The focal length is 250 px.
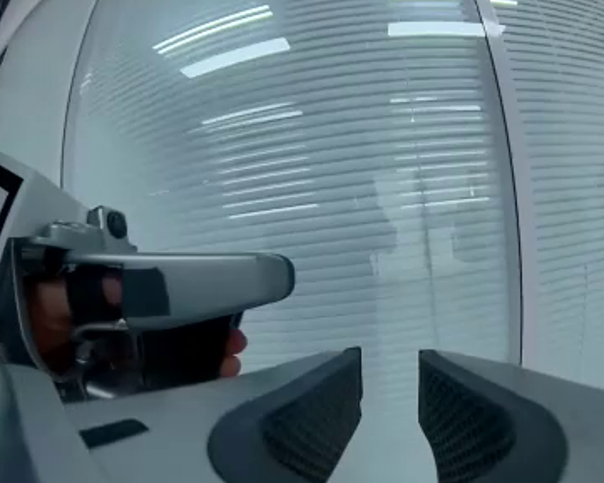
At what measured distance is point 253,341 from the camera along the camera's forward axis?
1.499 feet

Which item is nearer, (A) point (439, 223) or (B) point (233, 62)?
(A) point (439, 223)

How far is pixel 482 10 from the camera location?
0.878 ft

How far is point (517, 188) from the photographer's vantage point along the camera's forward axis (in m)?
0.29

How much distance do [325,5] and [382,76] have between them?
187 millimetres

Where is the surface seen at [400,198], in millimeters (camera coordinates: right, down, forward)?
(147, -66, 358)

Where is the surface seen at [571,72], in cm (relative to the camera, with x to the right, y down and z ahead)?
(46.2, -31.8, 22.7)

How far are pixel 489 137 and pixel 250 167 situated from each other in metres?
0.40

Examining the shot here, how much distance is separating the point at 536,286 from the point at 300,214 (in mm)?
417

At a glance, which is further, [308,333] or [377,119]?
[308,333]

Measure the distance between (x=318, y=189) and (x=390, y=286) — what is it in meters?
0.19

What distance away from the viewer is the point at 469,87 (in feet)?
0.99

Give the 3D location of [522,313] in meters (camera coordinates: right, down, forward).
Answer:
(0.361, 0.133, 0.312)

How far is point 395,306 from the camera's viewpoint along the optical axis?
37.9 cm

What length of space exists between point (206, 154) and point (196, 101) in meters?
0.11

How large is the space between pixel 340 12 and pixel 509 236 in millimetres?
493

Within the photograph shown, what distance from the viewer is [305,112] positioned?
1.274 ft

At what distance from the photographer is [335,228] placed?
393 millimetres

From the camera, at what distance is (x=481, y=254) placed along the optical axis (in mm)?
329

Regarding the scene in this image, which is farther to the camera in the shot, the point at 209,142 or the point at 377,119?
the point at 209,142

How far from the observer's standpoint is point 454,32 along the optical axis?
29.6 cm
